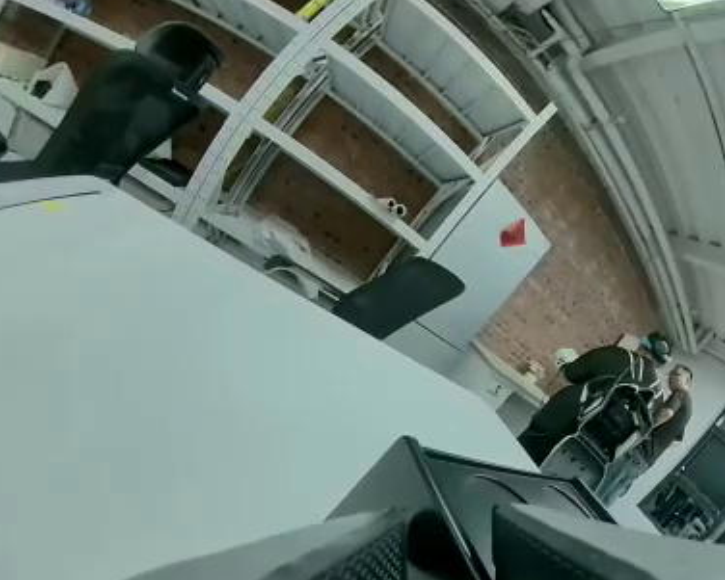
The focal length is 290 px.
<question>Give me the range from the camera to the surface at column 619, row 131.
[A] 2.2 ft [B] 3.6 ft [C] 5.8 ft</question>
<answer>C</answer>
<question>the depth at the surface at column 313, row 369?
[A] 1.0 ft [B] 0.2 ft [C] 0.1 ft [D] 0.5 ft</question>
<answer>A</answer>
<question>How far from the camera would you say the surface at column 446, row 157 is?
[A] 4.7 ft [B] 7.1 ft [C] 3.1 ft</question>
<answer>A</answer>
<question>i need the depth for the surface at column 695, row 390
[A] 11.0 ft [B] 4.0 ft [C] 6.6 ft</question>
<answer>C</answer>
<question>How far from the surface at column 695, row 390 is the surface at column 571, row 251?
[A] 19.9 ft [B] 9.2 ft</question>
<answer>B</answer>
